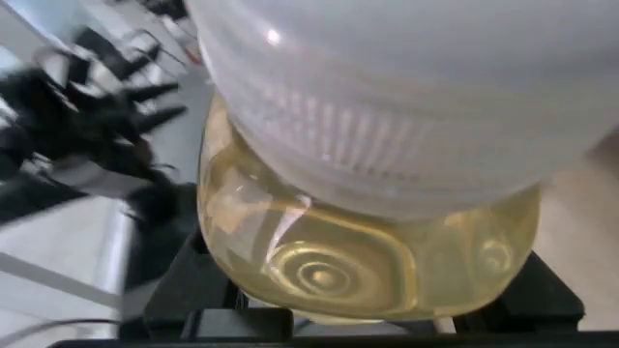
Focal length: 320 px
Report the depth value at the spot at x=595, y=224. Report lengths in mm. about 371 millimeters
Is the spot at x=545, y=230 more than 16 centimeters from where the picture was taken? yep
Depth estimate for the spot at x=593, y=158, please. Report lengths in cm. about 41.6 centimeters
